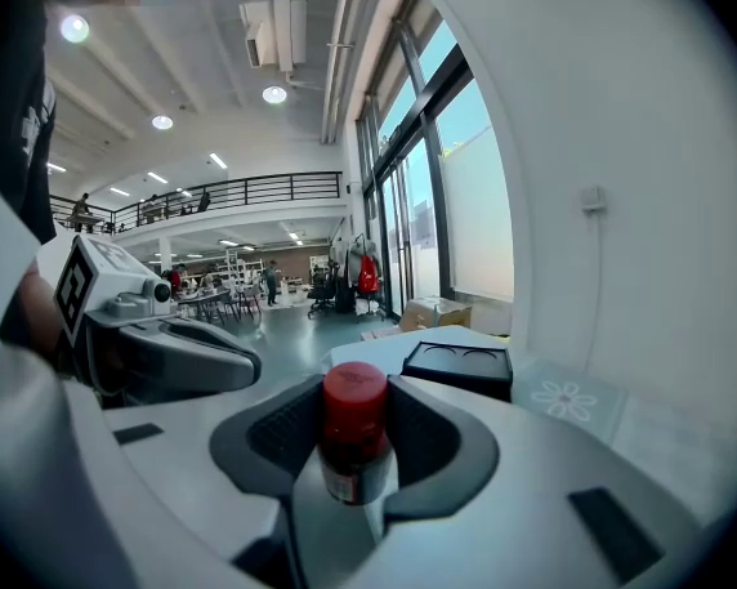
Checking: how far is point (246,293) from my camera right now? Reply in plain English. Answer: The distance from the camera to point (246,293) is 3869 millimeters.
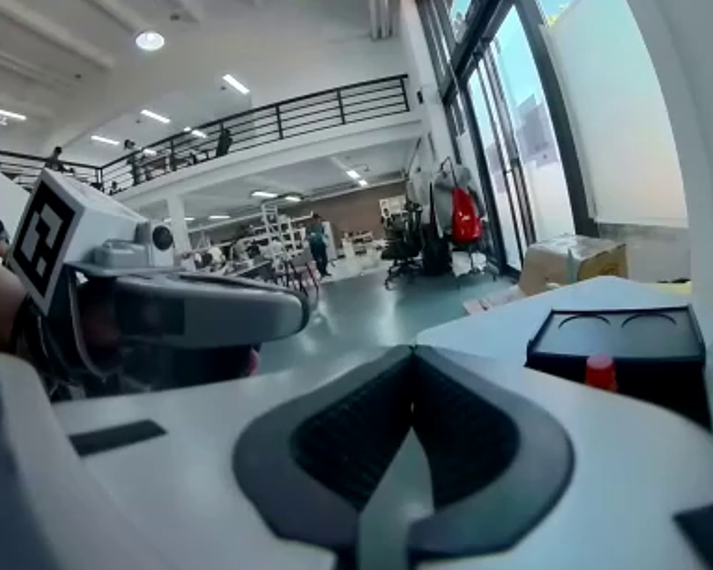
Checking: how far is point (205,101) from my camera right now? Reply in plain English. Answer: The distance from the camera to point (205,101) is 4228 millimeters.
